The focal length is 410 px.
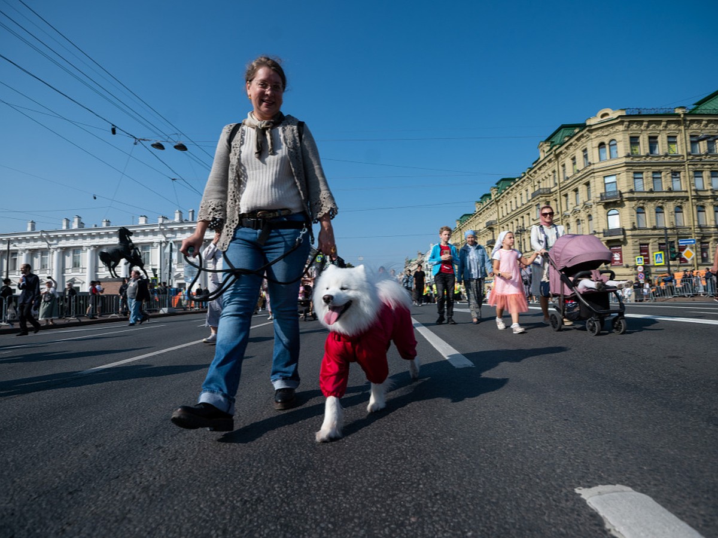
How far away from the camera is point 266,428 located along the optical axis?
237 cm

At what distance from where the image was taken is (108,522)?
4.63 ft

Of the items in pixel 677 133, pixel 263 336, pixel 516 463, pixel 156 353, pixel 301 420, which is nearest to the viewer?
pixel 516 463

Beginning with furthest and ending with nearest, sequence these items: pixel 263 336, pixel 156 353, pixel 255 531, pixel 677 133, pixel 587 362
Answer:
pixel 677 133
pixel 263 336
pixel 156 353
pixel 587 362
pixel 255 531

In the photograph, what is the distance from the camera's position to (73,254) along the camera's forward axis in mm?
67938

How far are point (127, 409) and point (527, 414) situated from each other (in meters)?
2.68

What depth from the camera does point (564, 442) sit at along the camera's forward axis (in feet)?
6.33

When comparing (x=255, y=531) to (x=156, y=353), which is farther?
(x=156, y=353)

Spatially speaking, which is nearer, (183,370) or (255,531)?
(255,531)

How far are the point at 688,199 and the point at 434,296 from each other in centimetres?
2941

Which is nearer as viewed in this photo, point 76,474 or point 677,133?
point 76,474

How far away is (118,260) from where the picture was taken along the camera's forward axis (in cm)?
2325

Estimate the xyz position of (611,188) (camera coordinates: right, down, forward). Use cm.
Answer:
(2589, -826, 4231)

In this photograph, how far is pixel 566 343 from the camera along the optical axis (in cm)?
516

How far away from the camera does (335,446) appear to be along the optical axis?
2051mm

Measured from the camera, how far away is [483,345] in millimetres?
5391

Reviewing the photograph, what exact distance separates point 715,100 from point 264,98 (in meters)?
57.8

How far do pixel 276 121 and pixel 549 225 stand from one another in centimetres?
638

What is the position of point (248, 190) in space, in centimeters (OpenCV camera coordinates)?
(-74, -52, 275)

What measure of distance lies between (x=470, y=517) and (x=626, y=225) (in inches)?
1900

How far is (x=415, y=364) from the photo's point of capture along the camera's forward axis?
11.3ft

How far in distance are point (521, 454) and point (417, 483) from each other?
0.55 m

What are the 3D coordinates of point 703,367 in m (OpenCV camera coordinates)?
(2.84, 0.81, 3.39)
